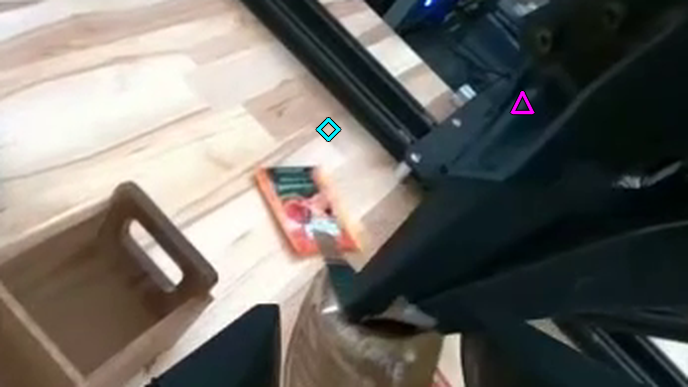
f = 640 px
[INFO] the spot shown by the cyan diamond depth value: 55.4 cm.
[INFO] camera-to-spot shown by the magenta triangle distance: 13.4 cm.
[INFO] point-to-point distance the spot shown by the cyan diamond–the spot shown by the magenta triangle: 42.5 cm.
